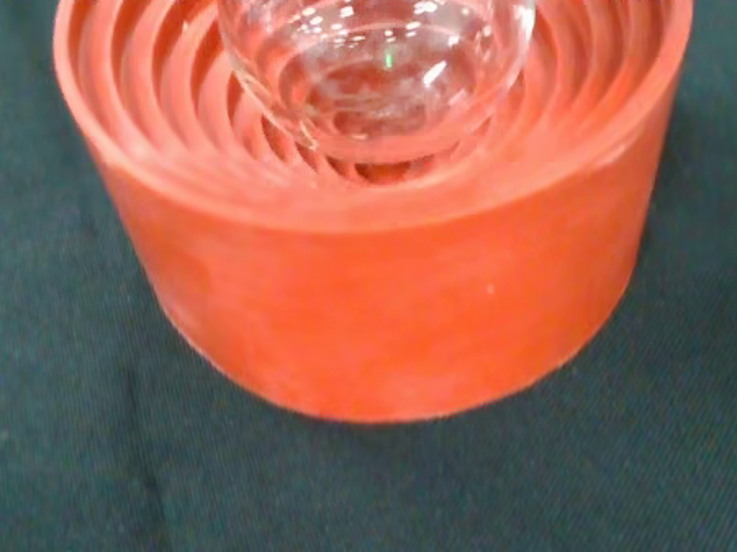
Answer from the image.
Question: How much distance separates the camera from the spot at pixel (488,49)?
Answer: ~5.5 in

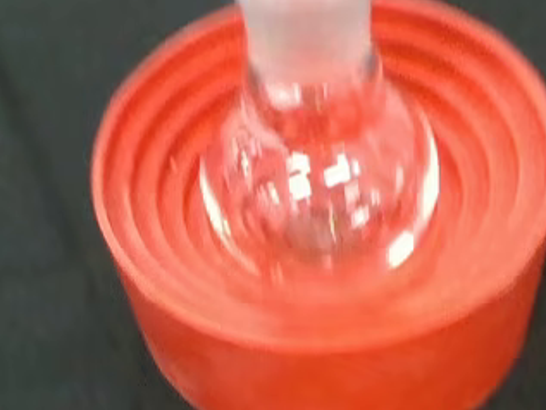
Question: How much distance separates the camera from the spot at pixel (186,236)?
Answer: ~8.7 in

